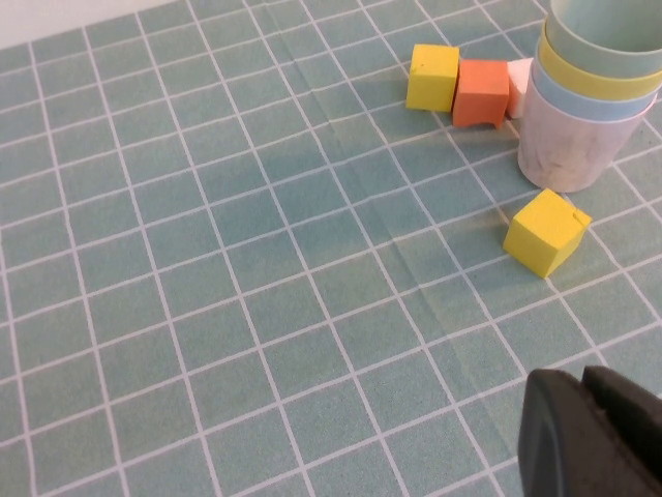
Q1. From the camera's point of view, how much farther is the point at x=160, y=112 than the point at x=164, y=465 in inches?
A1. Around 6.3 in

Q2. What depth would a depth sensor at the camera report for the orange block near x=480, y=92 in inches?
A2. Around 18.3 in

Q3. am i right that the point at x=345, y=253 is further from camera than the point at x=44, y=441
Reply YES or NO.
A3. YES

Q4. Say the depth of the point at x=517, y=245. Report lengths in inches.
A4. Around 16.5 in

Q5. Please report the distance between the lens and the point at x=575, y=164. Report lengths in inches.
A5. Around 16.6 in

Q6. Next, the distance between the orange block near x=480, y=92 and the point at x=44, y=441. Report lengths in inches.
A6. Around 14.6 in

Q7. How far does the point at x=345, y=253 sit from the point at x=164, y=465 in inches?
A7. Around 7.0 in

